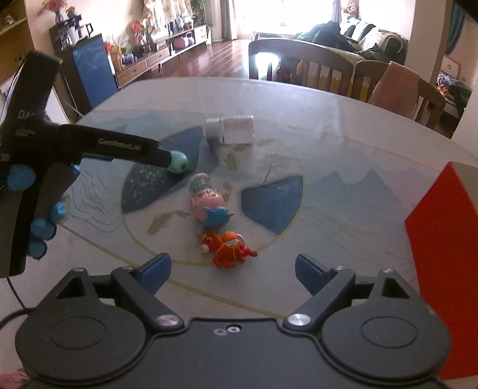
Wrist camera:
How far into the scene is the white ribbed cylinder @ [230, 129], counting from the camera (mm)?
Looks like 297 mm.
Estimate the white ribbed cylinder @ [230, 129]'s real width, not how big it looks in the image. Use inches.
Around 1.6 in across.
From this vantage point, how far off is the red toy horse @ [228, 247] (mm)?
Close to 208 mm.
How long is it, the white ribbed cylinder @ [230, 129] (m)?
I'd say 0.069 m.
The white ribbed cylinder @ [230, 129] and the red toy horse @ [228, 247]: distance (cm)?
Looks like 16.9 cm.
